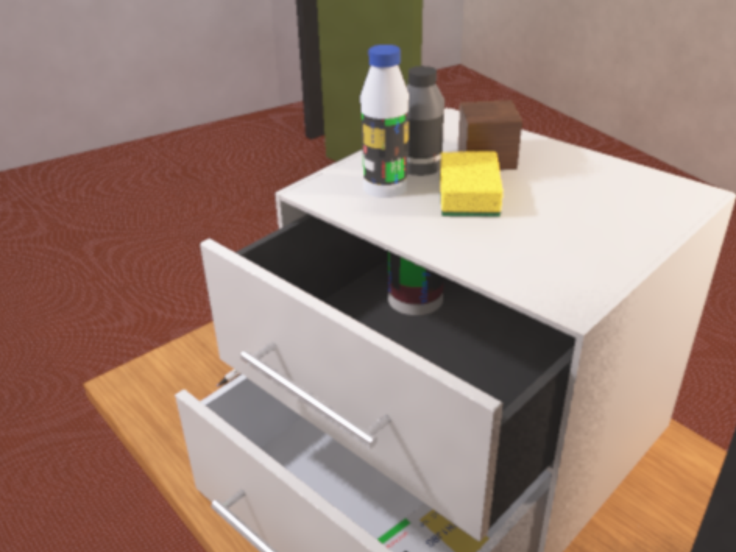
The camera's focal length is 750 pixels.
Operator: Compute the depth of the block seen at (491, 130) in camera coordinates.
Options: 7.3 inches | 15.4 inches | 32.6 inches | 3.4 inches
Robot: 32.6 inches
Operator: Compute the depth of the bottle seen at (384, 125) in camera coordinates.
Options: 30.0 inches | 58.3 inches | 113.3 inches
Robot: 30.0 inches
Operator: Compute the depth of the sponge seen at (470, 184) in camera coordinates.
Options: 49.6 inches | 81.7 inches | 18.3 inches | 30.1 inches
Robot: 30.1 inches
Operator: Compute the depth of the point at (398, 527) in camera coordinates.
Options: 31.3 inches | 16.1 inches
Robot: 31.3 inches
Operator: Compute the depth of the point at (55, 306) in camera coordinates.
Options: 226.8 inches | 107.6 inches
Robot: 107.6 inches
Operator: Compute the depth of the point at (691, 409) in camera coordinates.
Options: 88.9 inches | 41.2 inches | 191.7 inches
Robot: 88.9 inches
